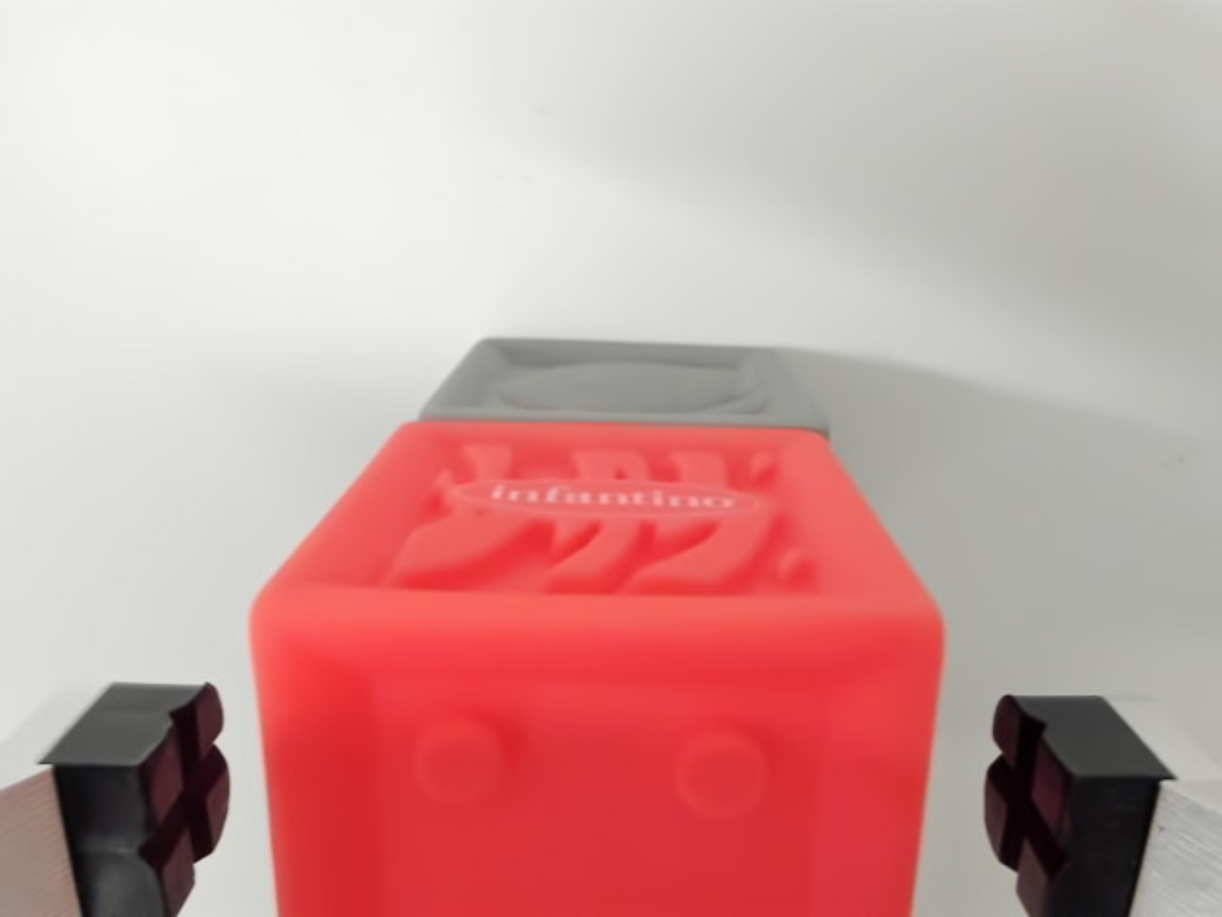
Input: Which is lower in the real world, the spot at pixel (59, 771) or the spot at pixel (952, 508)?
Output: The spot at pixel (952, 508)
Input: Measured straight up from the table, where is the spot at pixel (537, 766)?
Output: 0.100 m
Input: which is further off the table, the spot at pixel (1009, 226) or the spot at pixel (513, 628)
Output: The spot at pixel (513, 628)
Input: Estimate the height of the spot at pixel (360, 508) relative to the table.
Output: 0.080 m
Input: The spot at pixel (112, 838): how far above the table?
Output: 0.094 m
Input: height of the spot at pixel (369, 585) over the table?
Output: 0.095 m
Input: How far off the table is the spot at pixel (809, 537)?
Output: 0.082 m
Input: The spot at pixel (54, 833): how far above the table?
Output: 0.095 m
